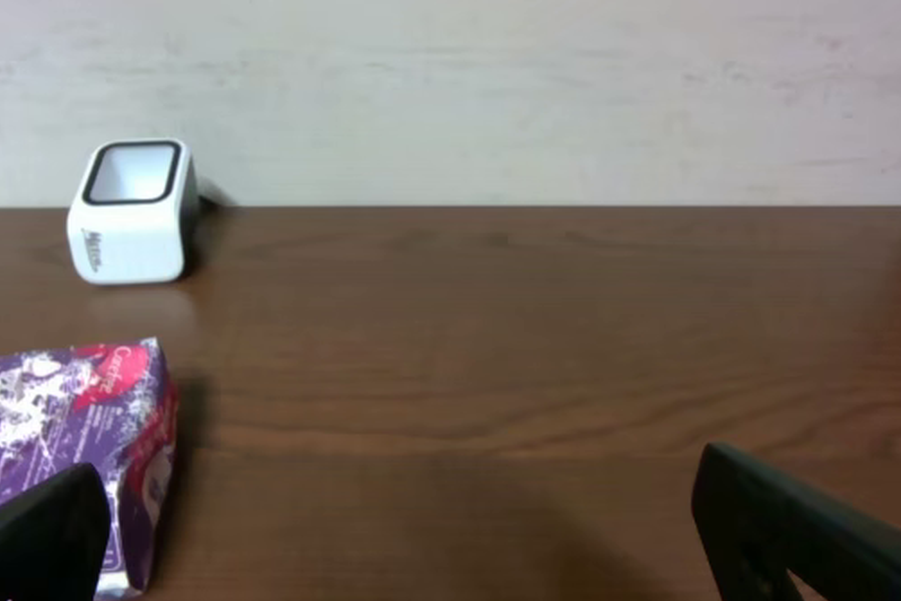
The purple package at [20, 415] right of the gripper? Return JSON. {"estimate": false}
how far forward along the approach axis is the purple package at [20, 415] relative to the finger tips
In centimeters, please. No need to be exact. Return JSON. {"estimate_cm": 15}
